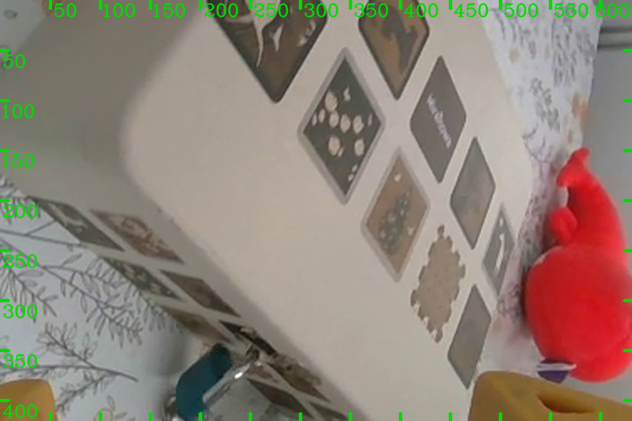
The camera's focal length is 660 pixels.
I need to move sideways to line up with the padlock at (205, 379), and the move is 2.1 centimeters to the left.
